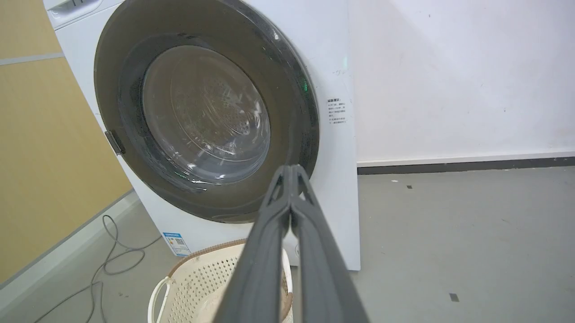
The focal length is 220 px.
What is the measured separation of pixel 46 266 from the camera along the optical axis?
32.17 inches

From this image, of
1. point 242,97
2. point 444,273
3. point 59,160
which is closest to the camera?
point 242,97

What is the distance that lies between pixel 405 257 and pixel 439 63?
0.654 metres

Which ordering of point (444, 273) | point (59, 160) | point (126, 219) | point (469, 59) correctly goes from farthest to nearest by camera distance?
1. point (126, 219)
2. point (59, 160)
3. point (469, 59)
4. point (444, 273)

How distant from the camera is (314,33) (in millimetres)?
340

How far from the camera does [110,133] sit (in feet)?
1.613

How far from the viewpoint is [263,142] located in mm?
493

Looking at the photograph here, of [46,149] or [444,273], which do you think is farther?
[46,149]

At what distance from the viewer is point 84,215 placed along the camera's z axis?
37.04 inches

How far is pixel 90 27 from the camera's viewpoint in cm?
42.0

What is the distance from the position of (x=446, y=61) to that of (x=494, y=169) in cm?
50.1

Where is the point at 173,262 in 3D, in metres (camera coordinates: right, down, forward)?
(-0.396, 0.360, 0.765)

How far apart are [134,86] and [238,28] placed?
279 mm

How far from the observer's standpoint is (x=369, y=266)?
2.030 ft

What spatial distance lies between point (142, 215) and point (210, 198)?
0.766 meters

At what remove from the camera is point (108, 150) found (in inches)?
41.11

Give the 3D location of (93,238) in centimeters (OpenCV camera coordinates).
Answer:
(-87.9, 35.6, 97.3)

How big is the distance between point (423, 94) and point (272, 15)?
27.56 inches

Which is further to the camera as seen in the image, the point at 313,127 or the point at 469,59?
the point at 469,59

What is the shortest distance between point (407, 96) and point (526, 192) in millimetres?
533

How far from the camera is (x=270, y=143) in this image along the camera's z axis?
18.59 inches

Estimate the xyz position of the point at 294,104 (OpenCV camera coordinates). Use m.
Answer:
(0.014, -0.092, 0.360)

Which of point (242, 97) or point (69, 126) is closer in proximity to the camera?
point (242, 97)
